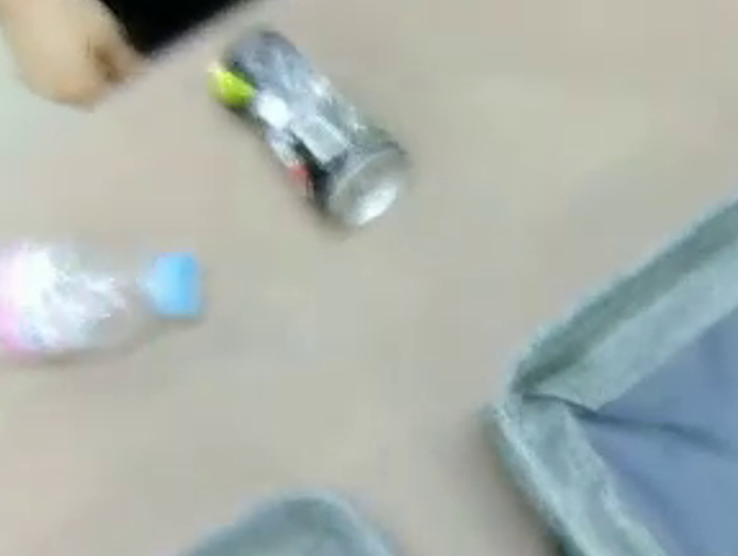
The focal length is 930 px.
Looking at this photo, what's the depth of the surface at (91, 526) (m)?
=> 0.450 meters.
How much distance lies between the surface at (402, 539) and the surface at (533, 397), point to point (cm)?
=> Straight line: 9.3 centimeters.
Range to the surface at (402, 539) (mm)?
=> 428 millimeters or so.
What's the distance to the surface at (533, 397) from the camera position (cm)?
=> Looks like 41.1 centimeters.
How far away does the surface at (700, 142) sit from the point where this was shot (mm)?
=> About 481 millimeters.
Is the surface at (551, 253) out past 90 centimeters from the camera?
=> no
